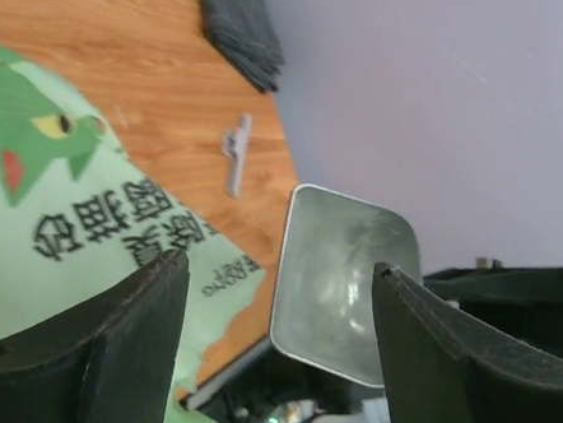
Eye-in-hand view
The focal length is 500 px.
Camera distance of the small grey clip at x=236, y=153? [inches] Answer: About 27.2 inches
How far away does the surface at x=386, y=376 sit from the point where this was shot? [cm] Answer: About 12.5 centimetres
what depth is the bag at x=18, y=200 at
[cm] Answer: About 26.9 centimetres
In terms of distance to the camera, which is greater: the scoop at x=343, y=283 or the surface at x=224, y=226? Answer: The surface at x=224, y=226
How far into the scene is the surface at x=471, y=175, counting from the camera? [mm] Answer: About 785 millimetres
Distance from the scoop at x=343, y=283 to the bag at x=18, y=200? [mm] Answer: About 180 millimetres
